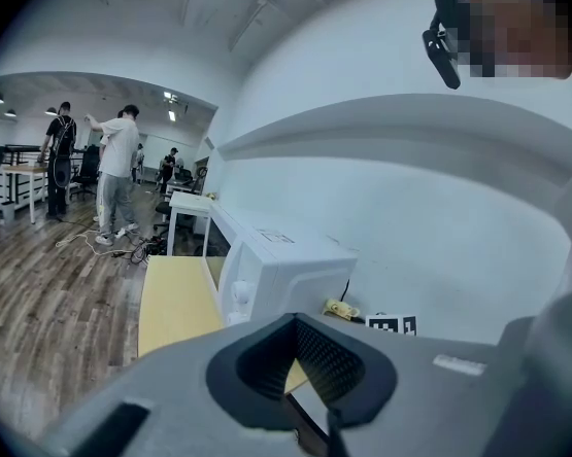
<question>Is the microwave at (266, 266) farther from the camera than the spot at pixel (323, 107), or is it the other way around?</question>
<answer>The spot at pixel (323, 107) is further.</answer>
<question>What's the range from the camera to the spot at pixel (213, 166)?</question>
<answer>About 2.142 metres from the camera.</answer>
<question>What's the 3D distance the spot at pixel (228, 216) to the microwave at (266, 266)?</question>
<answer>Estimated: 0.244 metres.</answer>
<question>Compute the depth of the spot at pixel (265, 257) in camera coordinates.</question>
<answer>I'd say 0.221 metres.</answer>
